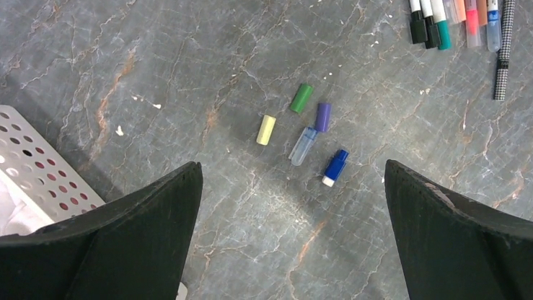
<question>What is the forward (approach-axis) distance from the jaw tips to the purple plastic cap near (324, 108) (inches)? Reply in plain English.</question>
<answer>Depth-wise, along the approach, the purple plastic cap near (324, 108) lies in front of the fingers by 5.7 inches.</answer>
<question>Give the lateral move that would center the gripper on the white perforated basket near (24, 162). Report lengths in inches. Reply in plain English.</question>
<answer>Compared with the fingertips, the white perforated basket near (24, 162) sits off to the side by 9.2 inches left.</answer>
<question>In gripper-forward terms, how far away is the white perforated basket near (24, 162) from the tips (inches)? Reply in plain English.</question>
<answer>The white perforated basket near (24, 162) lies ahead of the gripper tips, along the gripper axis, by 2.7 inches.</answer>
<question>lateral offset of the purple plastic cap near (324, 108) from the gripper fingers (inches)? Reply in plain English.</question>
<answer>The TCP must translate sideways to align with the purple plastic cap near (324, 108), by 1.3 inches right.</answer>
